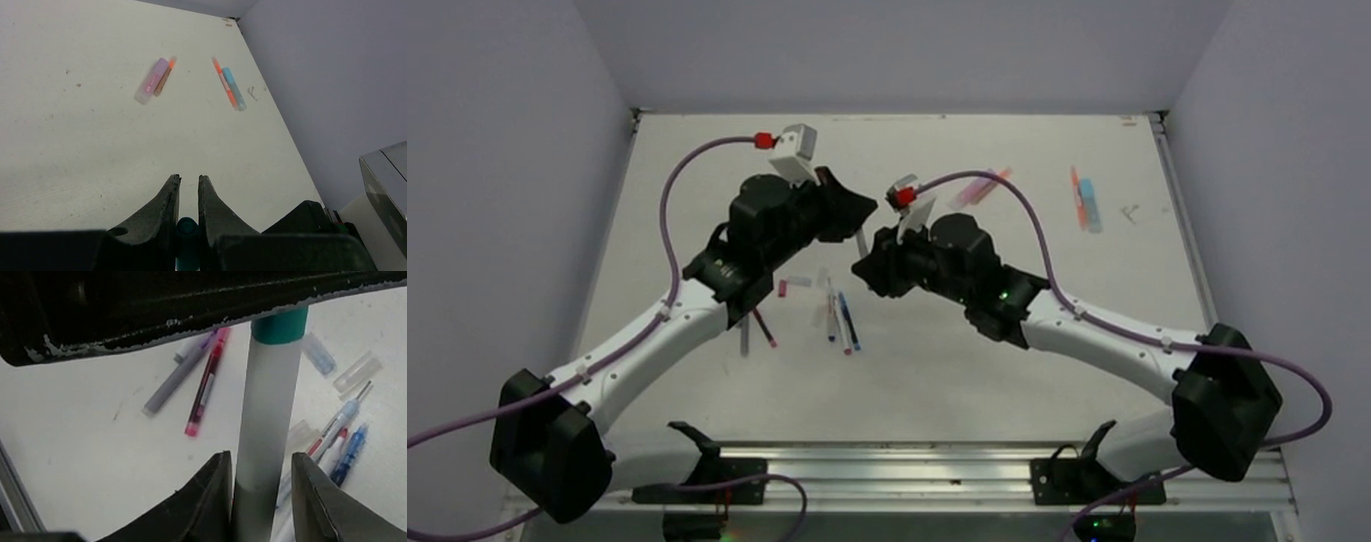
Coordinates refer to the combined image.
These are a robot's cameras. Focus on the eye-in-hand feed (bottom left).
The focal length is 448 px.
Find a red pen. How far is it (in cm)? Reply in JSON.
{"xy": [207, 380], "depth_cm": 39.9}
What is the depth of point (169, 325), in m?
0.077
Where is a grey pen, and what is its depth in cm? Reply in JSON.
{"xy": [175, 380], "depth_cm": 41.2}
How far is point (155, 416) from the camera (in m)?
0.411
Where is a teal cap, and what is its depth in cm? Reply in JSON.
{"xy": [281, 325], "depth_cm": 9.5}
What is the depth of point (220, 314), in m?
0.078
